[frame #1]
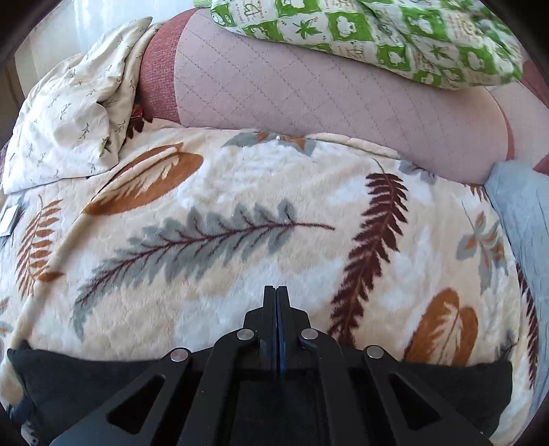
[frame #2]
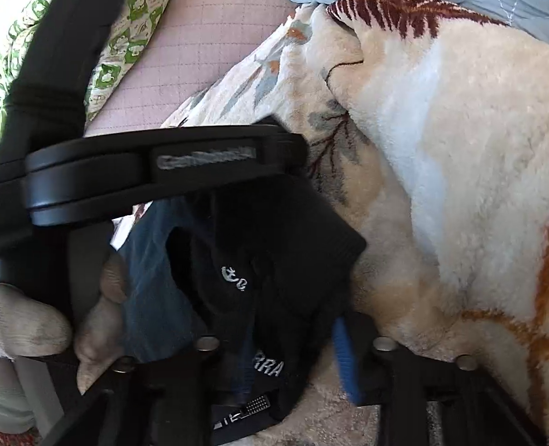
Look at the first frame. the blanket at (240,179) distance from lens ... 21.2 cm.
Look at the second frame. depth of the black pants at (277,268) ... 11.1 cm.
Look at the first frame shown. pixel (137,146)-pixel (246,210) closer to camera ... Pixel (246,210).
